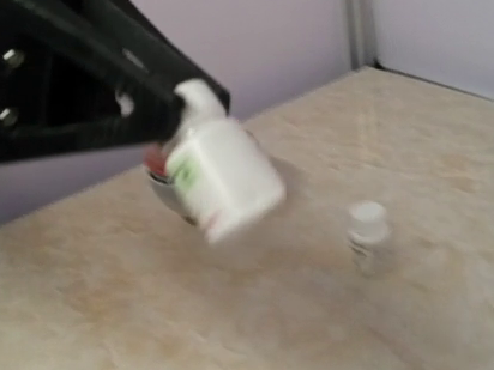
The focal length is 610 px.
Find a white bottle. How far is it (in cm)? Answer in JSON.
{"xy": [228, 183], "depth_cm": 18.7}
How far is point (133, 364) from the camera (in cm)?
46.8
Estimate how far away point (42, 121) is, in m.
0.222
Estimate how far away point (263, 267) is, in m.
0.551
